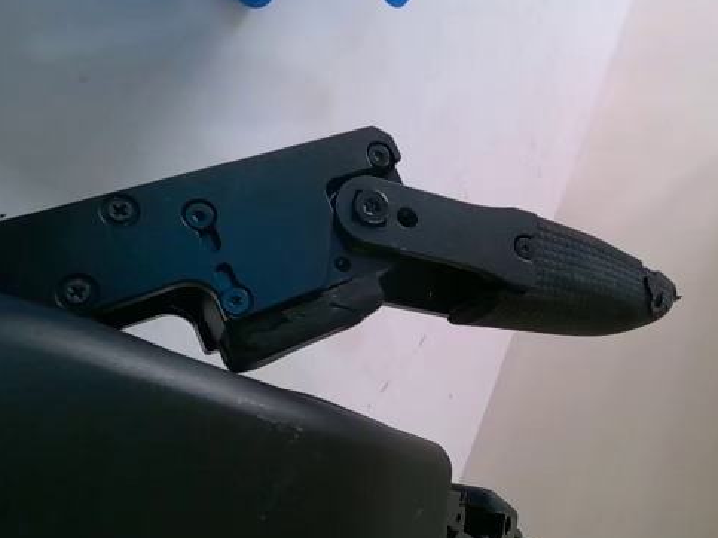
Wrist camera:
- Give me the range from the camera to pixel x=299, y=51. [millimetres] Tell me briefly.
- The distance from the camera to pixel x=299, y=51 is 246 mm.
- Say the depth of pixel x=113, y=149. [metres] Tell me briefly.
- Pixel x=113, y=149 has a depth from the camera of 0.197 m.
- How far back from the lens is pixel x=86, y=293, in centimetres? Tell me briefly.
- From where the picture was taken, pixel x=86, y=293 is about 7.1 cm away.
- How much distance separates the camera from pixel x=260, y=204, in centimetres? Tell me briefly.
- Pixel x=260, y=204 sits 7.9 cm from the camera.
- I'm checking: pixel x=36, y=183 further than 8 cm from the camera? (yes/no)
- Yes.
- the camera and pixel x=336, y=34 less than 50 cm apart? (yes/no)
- Yes.
